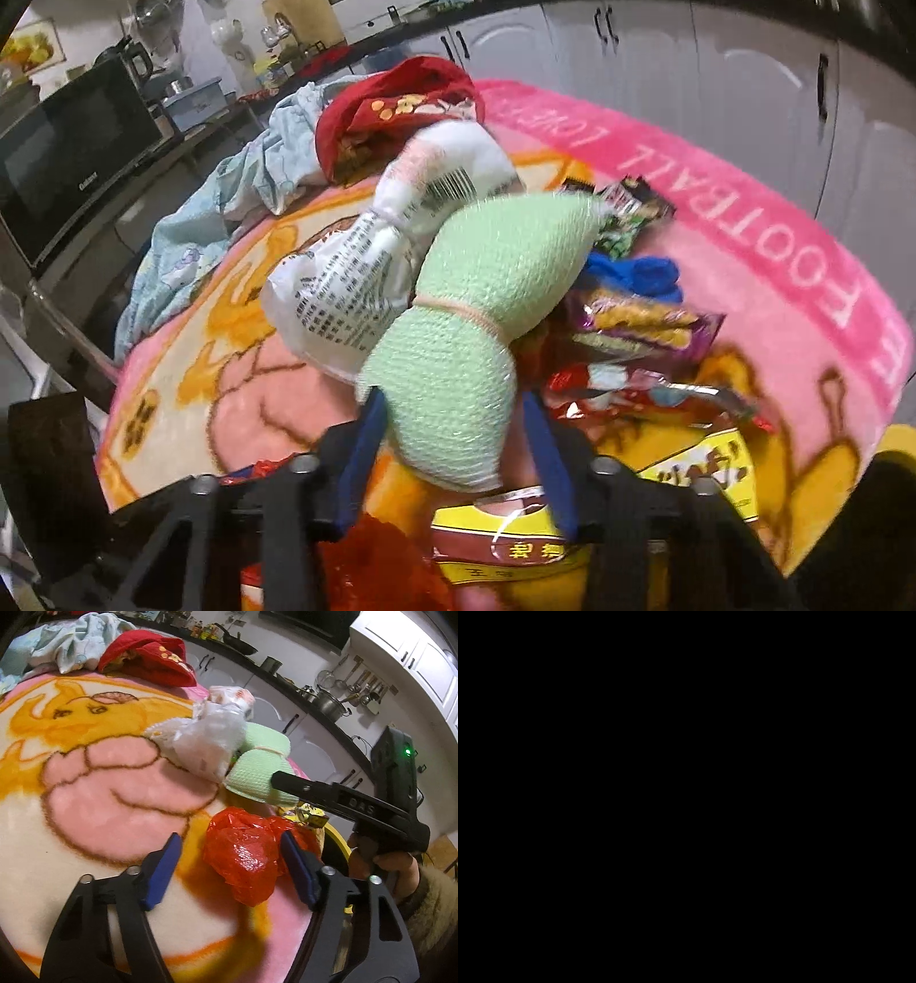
[INFO] the steel pot @ [329, 702] to the spot at [313, 715] depth separation (centimeters): 16.2
[INFO] measured depth of the dark worktop @ [311, 711] (centimeters): 73.1
[INFO] distance the red bag @ [243, 854] to the steel pot @ [329, 702] (centimeters): 119.4
[INFO] measured depth of the yellow bin @ [338, 839] (centimeters): 44.0
[INFO] the red bag @ [243, 854] observed depth (centimeters): 9.5
[INFO] more remote of the spot at [113, 716] and the spot at [219, 918]: spot at [113, 716]
